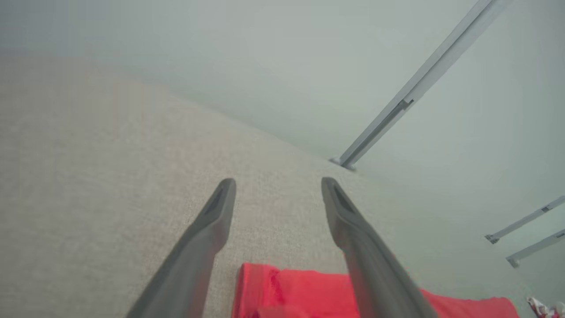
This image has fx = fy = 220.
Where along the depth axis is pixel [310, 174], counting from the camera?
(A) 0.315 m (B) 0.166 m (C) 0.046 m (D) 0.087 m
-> A
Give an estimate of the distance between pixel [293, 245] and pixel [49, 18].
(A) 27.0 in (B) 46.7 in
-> A
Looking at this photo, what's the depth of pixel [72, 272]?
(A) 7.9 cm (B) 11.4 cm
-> B
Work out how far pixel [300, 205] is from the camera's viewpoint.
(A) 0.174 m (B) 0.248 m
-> B
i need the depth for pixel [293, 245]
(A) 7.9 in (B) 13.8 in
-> A
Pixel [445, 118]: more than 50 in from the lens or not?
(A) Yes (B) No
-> B
